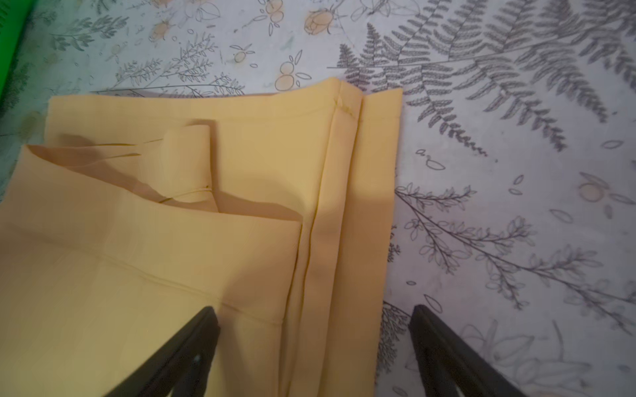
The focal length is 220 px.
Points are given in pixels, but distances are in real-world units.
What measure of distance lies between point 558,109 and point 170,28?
0.858ft

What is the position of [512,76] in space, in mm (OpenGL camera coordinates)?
(98, 54, -109)

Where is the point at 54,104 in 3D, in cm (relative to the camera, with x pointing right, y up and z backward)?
(-21.8, 7.1, -18.7)

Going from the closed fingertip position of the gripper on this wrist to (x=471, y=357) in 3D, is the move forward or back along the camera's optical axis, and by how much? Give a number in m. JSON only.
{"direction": "back", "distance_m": 0.029}

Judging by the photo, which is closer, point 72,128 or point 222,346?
point 222,346

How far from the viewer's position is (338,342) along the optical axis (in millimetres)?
103

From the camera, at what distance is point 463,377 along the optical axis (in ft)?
0.21

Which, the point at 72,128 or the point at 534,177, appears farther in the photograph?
the point at 72,128

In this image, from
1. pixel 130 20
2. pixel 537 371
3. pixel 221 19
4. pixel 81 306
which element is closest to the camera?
pixel 537 371

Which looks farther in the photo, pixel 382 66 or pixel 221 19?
pixel 221 19

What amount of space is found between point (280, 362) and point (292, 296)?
1.05 inches

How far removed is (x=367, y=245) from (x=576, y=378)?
87 mm

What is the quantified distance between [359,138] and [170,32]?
0.18 metres

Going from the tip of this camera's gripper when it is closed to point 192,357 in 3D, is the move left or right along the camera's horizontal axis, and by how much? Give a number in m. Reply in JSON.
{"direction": "left", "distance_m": 0.044}

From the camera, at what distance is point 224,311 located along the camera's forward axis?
107 millimetres

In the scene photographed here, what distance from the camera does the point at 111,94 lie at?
0.19 m

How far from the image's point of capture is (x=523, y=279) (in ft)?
0.30

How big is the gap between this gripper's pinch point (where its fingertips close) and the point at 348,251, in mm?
33

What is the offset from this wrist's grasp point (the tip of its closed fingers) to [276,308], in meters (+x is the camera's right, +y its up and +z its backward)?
(-0.018, 0.001, -0.010)

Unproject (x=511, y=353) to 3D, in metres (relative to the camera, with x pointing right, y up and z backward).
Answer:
(0.079, -0.059, -0.089)

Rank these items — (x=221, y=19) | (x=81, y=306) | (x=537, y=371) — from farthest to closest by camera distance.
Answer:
(x=221, y=19) → (x=81, y=306) → (x=537, y=371)

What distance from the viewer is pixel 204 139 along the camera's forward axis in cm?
13.7

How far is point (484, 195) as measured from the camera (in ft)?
0.34

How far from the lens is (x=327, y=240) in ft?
0.36

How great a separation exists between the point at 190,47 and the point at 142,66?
48 mm

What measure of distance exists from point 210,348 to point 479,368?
9.6 centimetres

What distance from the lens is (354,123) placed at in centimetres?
12.0
